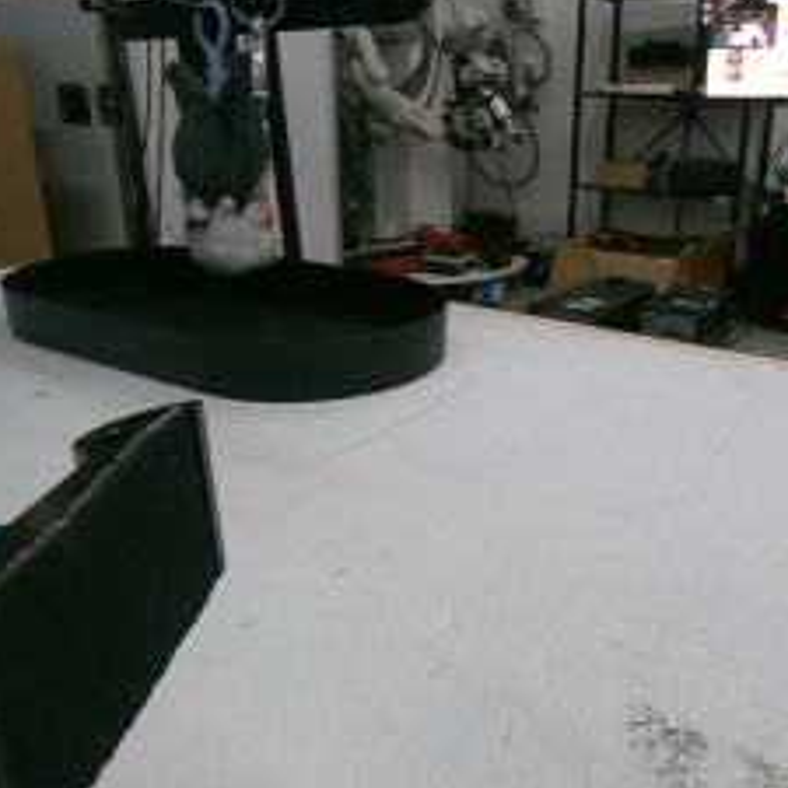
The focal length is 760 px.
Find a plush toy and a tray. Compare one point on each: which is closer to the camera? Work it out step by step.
Plush toy: pixel (222, 145), depth ≈ 45.1 cm
Tray: pixel (148, 327), depth ≈ 37.1 cm
Comparison: 37.1 < 45.1
Answer: tray
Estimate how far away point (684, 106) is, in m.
3.086
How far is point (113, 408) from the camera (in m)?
0.351
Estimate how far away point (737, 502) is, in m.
0.278
